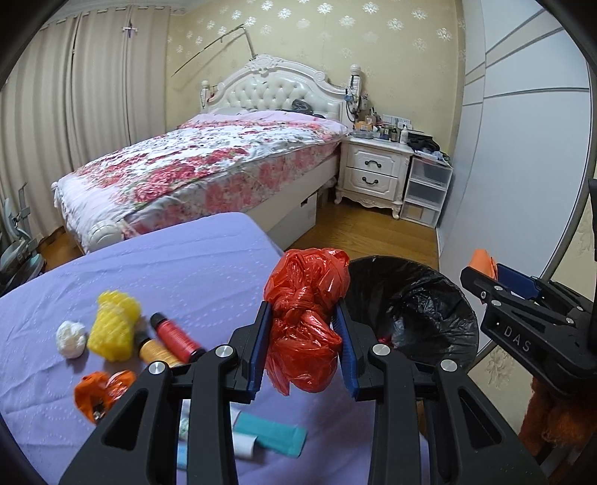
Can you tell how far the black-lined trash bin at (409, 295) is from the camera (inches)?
15.9 inches
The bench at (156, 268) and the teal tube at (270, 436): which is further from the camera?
the bench
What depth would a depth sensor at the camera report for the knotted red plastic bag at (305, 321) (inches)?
3.9 inches
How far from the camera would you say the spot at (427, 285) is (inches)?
15.2 inches
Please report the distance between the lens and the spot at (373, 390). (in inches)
2.5 inches
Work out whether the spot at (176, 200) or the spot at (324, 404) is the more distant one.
the spot at (176, 200)
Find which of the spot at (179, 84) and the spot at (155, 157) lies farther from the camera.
the spot at (179, 84)
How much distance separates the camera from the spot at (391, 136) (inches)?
62.4 inches
